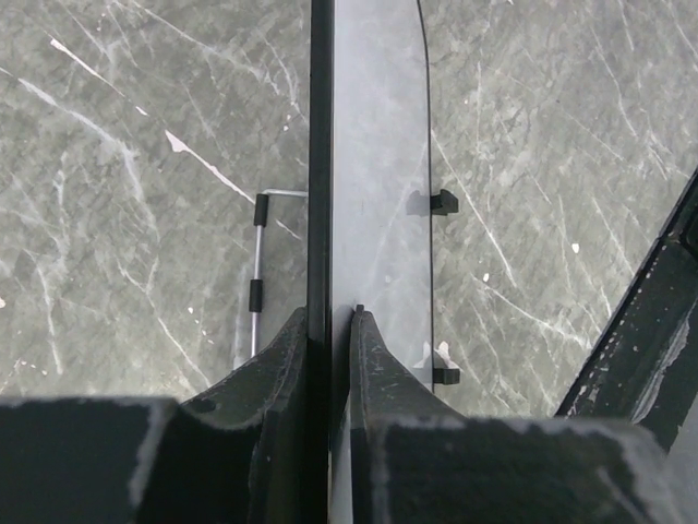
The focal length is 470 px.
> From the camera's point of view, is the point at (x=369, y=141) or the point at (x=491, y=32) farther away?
the point at (x=491, y=32)
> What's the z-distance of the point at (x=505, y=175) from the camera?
0.459 meters
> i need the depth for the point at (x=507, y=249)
0.450 meters
